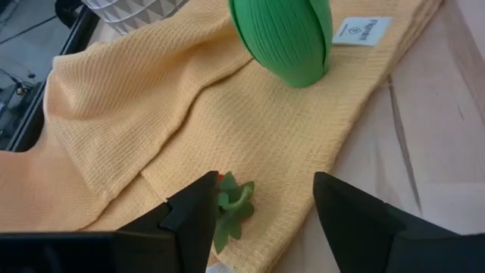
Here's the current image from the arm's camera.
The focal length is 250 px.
The fingertips would come level with the orange-yellow cloth seen at x=151, y=98 after a forward move of 12.7 centimeters.
The lateral move that lines the hand up with the orange-yellow cloth seen at x=151, y=98 is 9.6 centimeters to the left.
